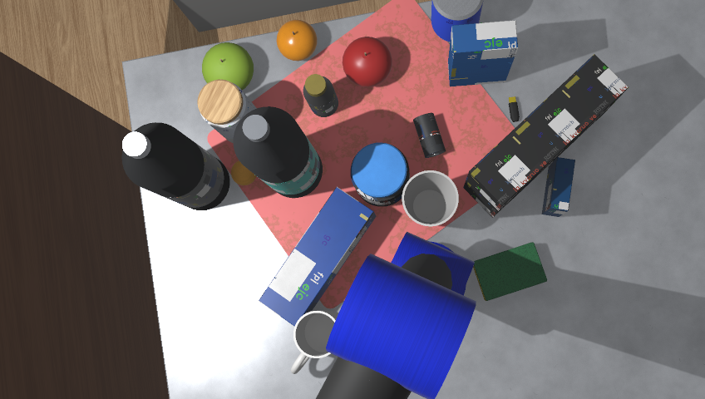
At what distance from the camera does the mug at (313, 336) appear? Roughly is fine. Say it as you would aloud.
Four feet.
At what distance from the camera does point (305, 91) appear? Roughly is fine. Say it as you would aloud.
Four feet.
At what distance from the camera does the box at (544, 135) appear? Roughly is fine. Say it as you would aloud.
Four feet.
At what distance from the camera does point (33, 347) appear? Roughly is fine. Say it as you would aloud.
Four feet.
